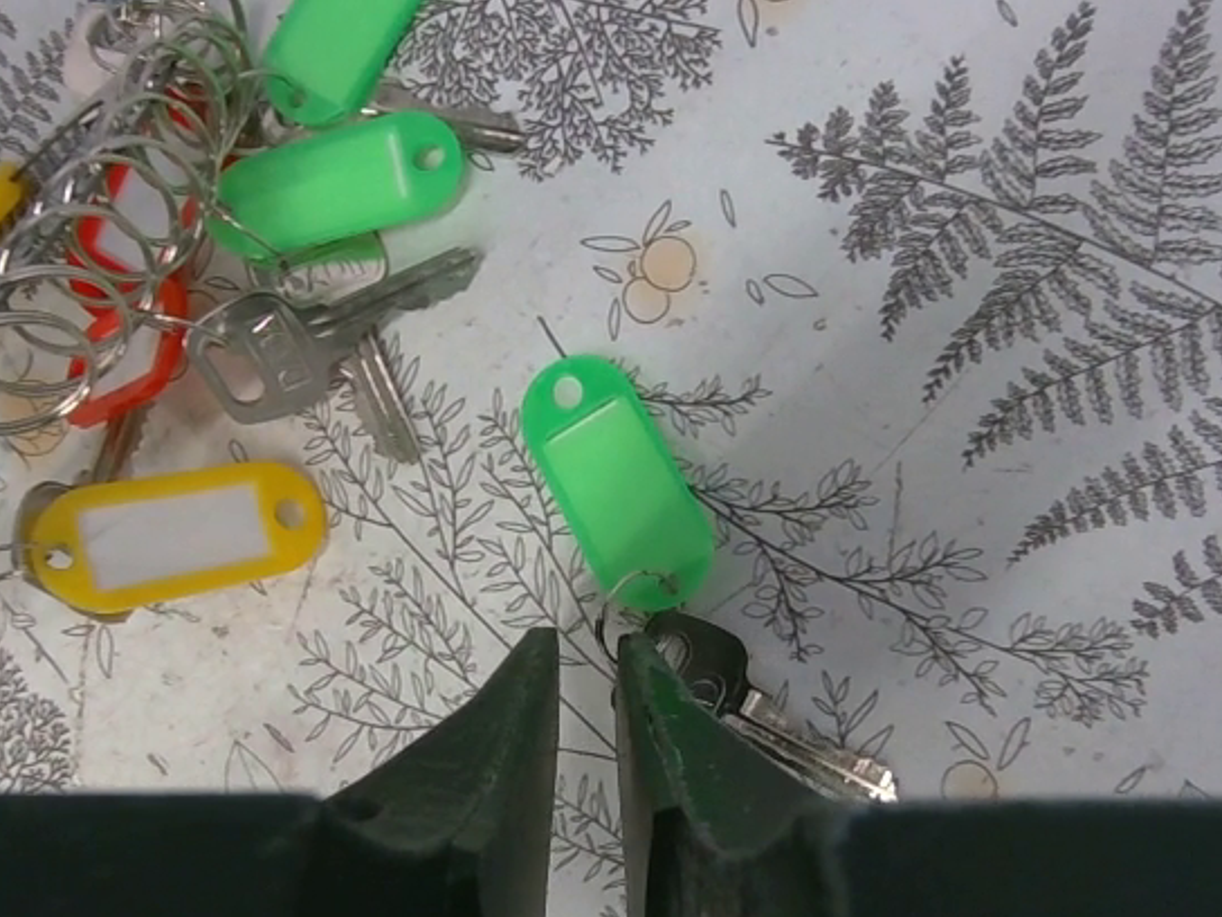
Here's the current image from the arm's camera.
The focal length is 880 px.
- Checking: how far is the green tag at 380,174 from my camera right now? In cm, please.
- About 15.9 cm from the camera.
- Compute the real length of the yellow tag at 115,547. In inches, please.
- Looks like 1.9 in.
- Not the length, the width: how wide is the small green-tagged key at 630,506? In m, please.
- I'd estimate 0.022 m.
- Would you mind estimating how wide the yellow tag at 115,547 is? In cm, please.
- 2.2 cm wide.
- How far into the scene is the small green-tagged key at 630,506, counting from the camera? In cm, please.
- Roughly 15.5 cm from the viewpoint.
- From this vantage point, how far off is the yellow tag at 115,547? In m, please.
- 0.146 m.
